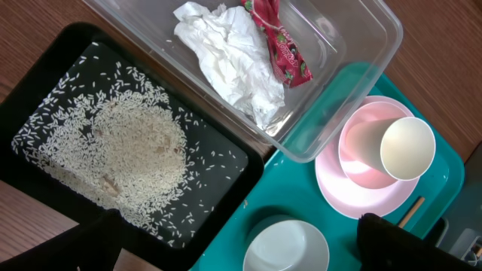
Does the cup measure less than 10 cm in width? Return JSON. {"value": true}
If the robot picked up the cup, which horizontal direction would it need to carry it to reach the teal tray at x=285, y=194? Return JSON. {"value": "left"}
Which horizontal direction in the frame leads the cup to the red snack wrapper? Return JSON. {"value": "left"}
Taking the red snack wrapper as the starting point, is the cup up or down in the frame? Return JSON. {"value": "down"}
